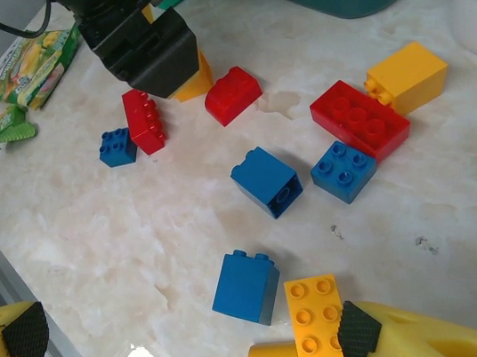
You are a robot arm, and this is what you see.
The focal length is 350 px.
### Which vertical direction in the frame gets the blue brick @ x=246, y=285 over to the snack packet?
up

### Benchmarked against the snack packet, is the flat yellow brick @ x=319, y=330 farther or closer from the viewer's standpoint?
closer

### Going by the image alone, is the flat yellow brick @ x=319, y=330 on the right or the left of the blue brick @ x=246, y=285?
right

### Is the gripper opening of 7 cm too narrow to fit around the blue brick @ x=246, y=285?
nope

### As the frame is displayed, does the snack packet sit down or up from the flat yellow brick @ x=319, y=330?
up

